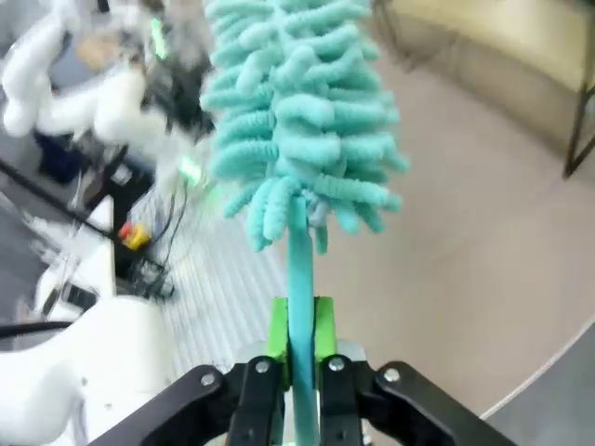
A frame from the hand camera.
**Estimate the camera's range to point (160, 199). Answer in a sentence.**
From the lens, point (160, 199) is about 1094 mm away.

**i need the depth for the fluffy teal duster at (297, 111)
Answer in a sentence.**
The fluffy teal duster at (297, 111) lies at roughly 101 mm from the camera.

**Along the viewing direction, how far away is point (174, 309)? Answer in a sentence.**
Relative to the camera, point (174, 309) sits at a depth of 836 mm.

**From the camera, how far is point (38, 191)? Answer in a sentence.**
From the lens, point (38, 191) is about 498 mm away.

